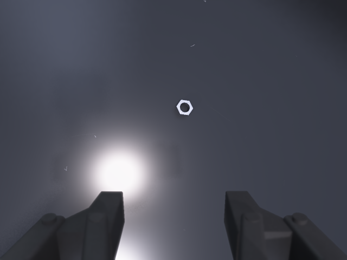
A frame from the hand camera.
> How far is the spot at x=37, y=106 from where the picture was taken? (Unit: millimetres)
255
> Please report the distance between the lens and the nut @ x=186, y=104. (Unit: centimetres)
28.0
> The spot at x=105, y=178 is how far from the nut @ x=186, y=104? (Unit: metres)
0.094
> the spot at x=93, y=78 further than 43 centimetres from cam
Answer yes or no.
No
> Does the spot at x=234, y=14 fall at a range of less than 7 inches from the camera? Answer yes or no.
No
